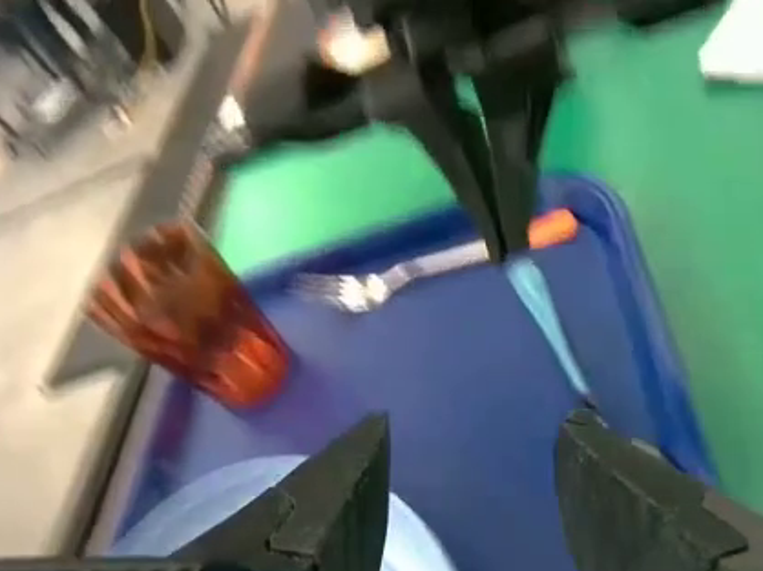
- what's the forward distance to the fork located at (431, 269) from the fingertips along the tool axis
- 32.0 centimeters
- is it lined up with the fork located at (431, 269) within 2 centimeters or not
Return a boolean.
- false
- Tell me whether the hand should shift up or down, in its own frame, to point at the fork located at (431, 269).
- down
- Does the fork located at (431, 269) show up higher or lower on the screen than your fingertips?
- higher
